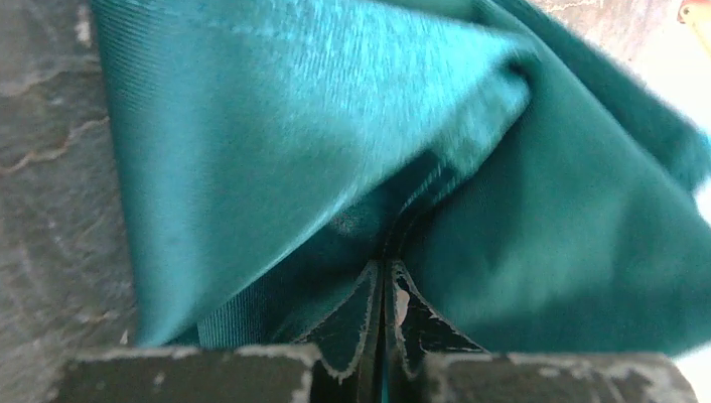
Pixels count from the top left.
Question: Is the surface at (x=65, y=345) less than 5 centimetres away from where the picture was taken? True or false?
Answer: False.

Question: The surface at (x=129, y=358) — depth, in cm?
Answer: About 3.4 centimetres.

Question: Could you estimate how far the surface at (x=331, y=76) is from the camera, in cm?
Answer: About 9.7 centimetres.

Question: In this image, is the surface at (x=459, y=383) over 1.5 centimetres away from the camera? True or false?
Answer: True.

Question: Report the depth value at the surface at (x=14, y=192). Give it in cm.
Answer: About 7.0 centimetres.

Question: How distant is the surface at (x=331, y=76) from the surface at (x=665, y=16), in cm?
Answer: About 59.5 centimetres.

